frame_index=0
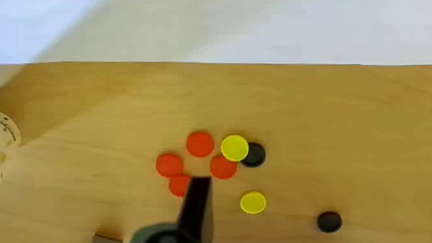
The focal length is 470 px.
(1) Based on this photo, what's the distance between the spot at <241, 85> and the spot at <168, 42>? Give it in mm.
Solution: ~89 mm
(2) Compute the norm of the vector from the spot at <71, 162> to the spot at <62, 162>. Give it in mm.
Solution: ~11 mm
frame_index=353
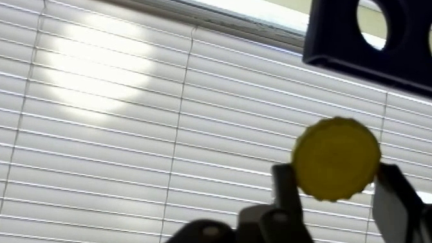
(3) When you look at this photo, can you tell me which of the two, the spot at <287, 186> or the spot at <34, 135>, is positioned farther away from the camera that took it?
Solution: the spot at <34, 135>
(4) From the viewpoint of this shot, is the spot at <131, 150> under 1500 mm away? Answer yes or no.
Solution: yes
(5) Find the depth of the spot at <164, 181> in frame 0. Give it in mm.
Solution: ~578 mm
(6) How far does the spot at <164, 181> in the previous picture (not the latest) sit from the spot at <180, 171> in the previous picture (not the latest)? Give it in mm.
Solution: ~28 mm
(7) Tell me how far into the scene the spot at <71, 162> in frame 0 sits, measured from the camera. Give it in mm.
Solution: ~569 mm
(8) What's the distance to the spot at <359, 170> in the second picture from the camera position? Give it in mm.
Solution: ~156 mm
